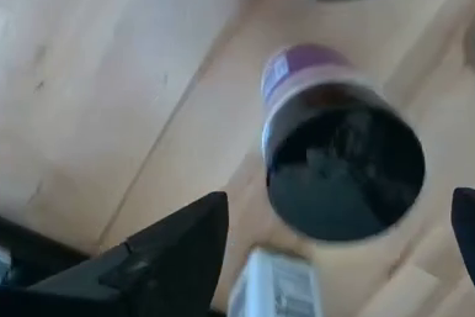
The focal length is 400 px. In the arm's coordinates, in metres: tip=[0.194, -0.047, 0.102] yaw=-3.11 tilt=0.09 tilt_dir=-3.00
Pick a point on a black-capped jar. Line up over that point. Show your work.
Black-capped jar: at (341, 162)
Spot straight below the gripper: (336, 204)
Offset right in the image: about 0.001 m
Offset up in the image: about 0.014 m
Image right, in the arm's axes = (cos(yaw), sin(yaw)) = (cos(-3.11), sin(-3.11)) = (-1.000, -0.032)
Image up, in the arm's axes = (-sin(yaw), cos(yaw)) = (0.032, -1.000)
Move = offset right * image right + offset up * image up = 0.001 * (-1.000, -0.032) + 0.014 * (0.032, -1.000) = (-0.001, -0.014) m
Goal = tip + move = (0.194, -0.047) + (-0.001, -0.014) = (0.193, -0.061) m
Length of the move = sqrt((-0.001)^2 + (-0.014)^2) = 0.014 m
Lined up to begin with (within 0.02 m)? 0.014 < 0.02, so yes
